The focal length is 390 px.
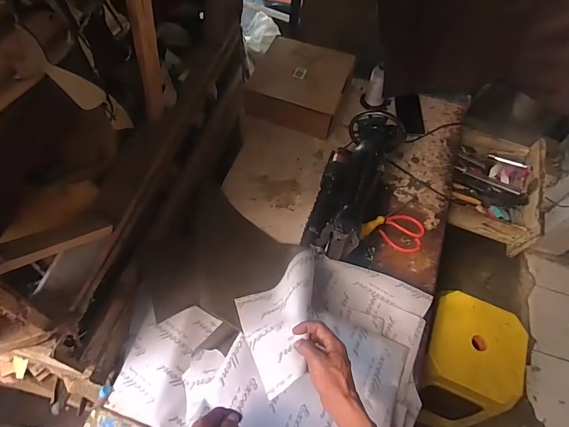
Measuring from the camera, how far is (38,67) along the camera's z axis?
53.1cm

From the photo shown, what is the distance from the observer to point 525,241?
106.8 centimetres

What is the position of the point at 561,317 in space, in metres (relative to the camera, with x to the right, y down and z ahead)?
(1.167, 0.439, 1.631)

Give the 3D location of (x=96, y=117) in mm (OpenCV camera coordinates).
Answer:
(-404, -206, 832)

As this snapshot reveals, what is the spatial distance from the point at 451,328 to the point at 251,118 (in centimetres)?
81.9

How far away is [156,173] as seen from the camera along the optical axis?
35.59 inches

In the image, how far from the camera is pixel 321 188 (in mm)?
994

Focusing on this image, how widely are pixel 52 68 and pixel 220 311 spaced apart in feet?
1.626

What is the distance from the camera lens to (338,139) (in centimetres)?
109.7

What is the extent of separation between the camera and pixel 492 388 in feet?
3.405

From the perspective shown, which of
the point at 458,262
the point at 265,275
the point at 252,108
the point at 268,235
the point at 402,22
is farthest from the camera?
the point at 458,262

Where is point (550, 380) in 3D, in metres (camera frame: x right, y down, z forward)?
(1.022, 0.642, 1.484)

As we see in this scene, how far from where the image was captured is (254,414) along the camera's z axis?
725 millimetres

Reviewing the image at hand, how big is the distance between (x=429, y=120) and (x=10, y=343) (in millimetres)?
1138

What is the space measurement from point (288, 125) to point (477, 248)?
1.141 metres

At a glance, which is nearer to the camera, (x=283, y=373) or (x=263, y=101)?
(x=283, y=373)

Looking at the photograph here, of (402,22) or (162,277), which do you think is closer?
(162,277)

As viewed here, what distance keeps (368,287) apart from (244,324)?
12.61 inches

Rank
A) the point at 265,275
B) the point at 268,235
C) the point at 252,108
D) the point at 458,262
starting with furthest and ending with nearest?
the point at 458,262 → the point at 252,108 → the point at 268,235 → the point at 265,275

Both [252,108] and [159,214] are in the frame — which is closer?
[159,214]

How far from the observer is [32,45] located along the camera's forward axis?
51.6cm

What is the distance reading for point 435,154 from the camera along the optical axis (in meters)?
1.091

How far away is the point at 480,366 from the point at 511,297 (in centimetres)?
78.9
